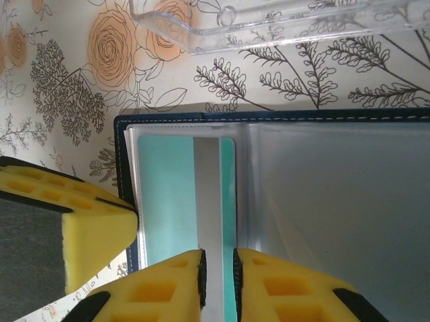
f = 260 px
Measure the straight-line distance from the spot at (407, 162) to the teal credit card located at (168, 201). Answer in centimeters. 9.1 centimeters
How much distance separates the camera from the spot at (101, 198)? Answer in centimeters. 12.9 centimeters
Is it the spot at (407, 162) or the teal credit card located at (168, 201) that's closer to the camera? The spot at (407, 162)
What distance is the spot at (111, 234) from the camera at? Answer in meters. 0.119 meters
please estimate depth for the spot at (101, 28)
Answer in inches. 5.5 inches
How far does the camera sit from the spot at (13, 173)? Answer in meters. 0.116 meters
